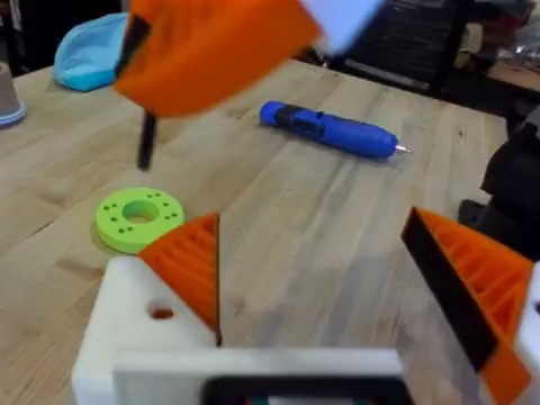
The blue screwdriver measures 41 millimeters across.
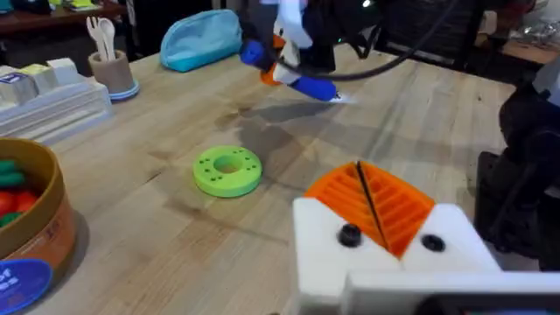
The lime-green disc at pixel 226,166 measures 85 millimeters across.
